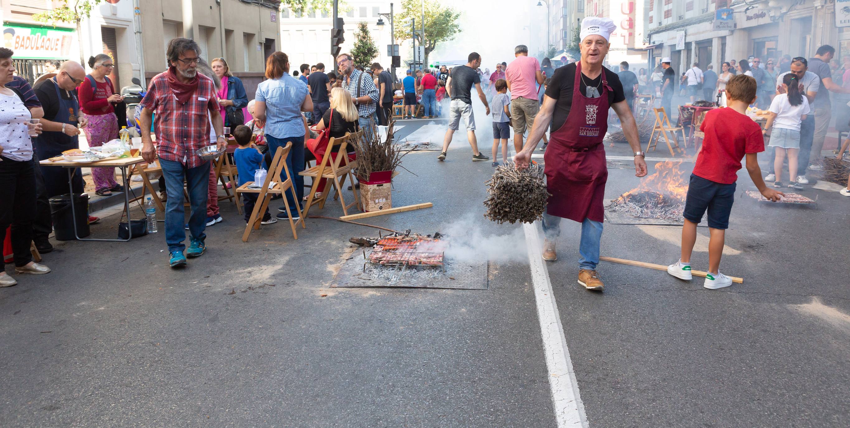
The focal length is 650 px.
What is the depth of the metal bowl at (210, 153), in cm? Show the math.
Edge pixels: (195, 153), (226, 148)
Real size ≈ 28.3 cm
Size in the image = √((226 - 195)² + (153 - 148)²) = 31 px
Depth = focal length × real size / size in the image = 650 × 28.3 / 31 = 593.4 cm
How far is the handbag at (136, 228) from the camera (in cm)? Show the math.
Edge pixels: (118, 231), (147, 227)
Real size ≈ 31.4 cm
Size in the image = √((147 - 118)² + (231 - 227)²) = 29 px
Depth = focal length × real size / size in the image = 650 × 31.4 / 29 = 703.8 cm
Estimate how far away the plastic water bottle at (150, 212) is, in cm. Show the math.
Edge pixels: (149, 195), (153, 232)
Real size ≈ 41.8 cm
Size in the image = √((153 - 149)² + (232 - 195)²) = 37 px
Depth = focal length × real size / size in the image = 650 × 41.8 / 37 = 734.3 cm
